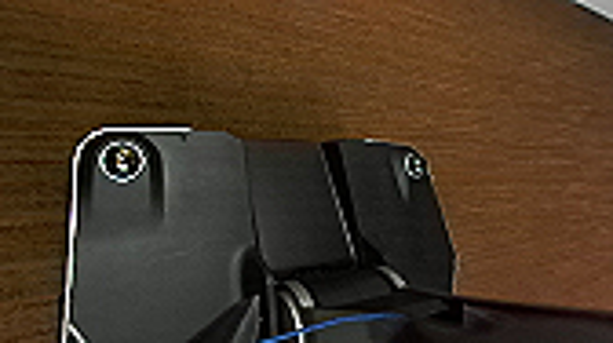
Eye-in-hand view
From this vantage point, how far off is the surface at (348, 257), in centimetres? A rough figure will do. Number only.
59
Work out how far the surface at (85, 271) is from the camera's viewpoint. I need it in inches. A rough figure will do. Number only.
16
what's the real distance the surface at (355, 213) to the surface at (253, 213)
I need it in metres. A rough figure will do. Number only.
0.18
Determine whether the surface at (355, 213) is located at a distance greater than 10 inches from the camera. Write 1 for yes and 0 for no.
1
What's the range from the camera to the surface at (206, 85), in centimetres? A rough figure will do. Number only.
84
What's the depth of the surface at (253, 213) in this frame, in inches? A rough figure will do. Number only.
21
